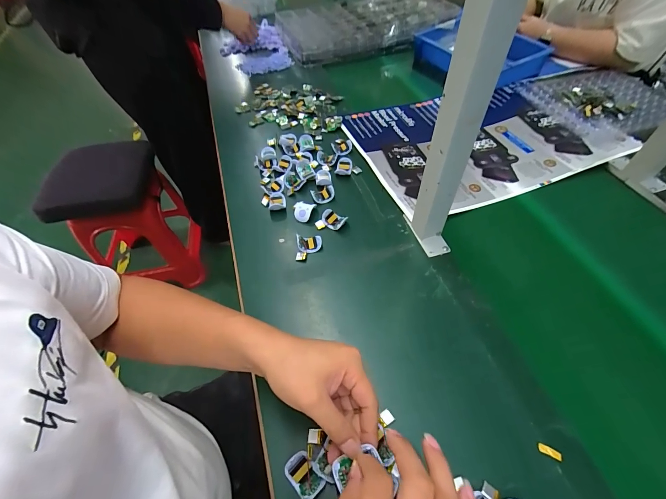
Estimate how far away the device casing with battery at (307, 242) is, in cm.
52.8
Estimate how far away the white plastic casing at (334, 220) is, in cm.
56.1
